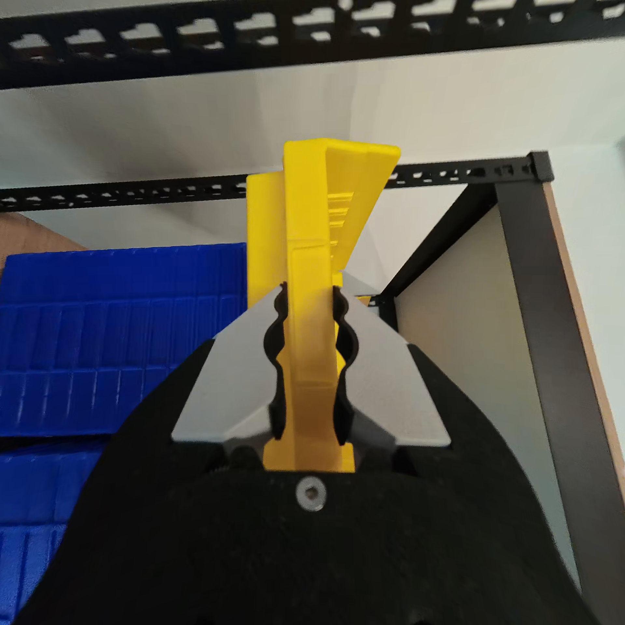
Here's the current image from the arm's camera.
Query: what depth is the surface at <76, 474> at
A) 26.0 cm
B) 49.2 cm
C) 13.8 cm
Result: A
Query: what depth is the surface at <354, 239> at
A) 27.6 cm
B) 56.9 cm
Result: A
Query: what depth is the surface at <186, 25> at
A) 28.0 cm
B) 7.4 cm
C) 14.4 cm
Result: C
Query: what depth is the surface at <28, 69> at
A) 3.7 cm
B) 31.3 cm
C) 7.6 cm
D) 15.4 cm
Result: D
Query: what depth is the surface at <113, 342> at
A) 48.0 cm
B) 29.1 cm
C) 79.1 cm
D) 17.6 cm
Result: B
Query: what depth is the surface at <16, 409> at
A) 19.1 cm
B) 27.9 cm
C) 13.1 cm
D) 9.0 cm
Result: B
